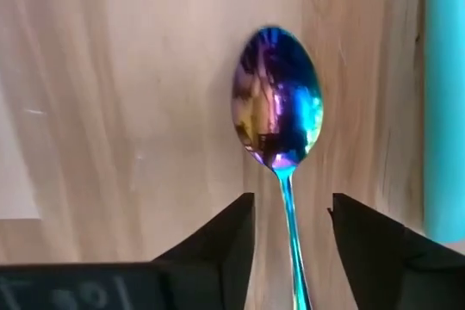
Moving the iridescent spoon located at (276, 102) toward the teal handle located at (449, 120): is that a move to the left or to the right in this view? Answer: right
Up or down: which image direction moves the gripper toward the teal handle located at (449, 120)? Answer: up
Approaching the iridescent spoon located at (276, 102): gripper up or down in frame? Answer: up
